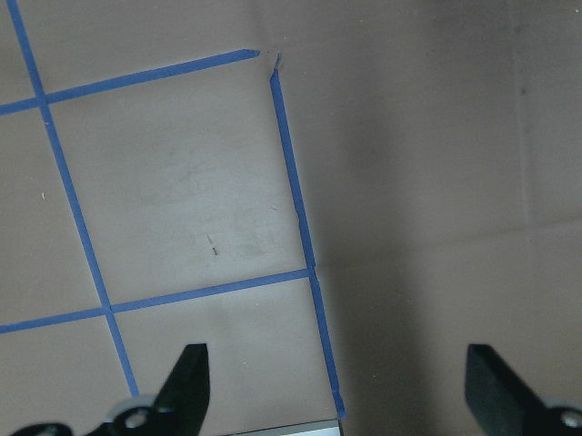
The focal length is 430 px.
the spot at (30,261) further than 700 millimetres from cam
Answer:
No
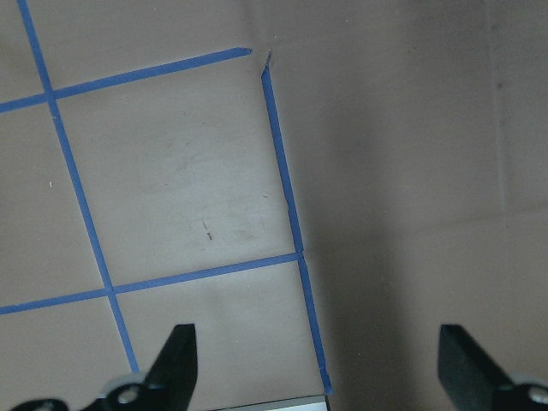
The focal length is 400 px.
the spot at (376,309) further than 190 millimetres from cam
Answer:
Yes
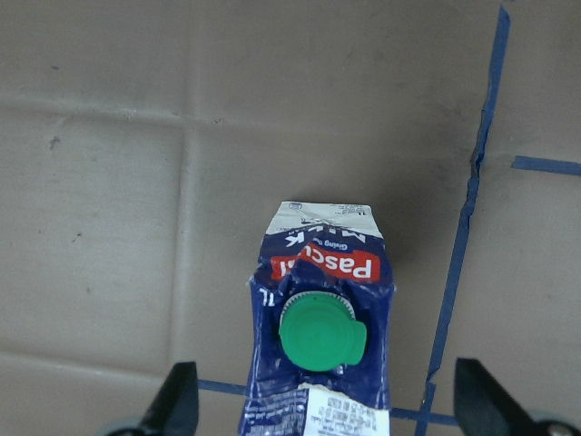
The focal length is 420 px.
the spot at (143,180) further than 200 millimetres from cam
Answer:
Yes
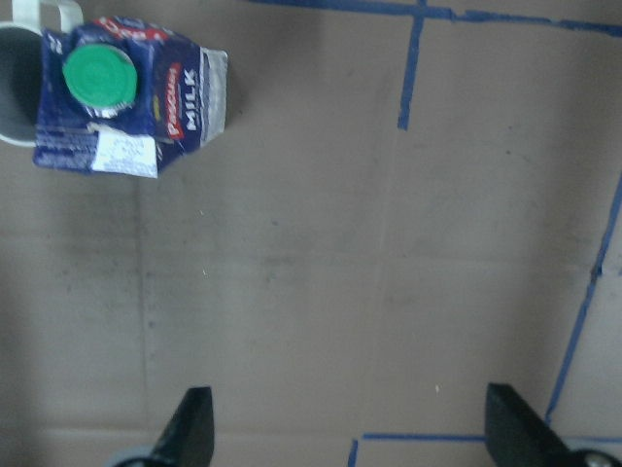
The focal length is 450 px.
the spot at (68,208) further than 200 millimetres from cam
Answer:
Yes
